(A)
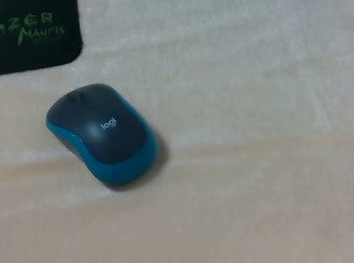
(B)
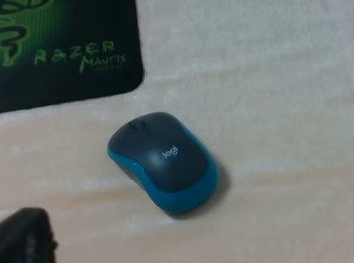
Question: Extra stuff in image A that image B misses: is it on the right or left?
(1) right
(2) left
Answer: 1

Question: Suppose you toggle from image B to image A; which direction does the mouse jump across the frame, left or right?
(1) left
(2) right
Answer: 1

